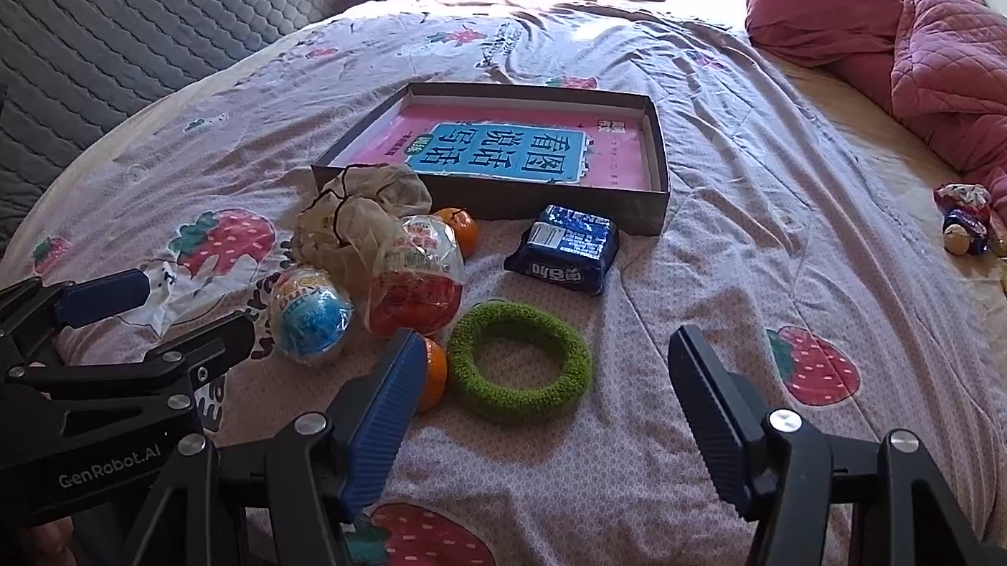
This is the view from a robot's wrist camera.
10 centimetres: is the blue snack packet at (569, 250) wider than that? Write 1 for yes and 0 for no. 0
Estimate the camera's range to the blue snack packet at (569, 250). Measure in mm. 277
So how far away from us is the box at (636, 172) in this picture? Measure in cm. 40.0
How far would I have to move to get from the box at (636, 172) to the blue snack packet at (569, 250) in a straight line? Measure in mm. 153
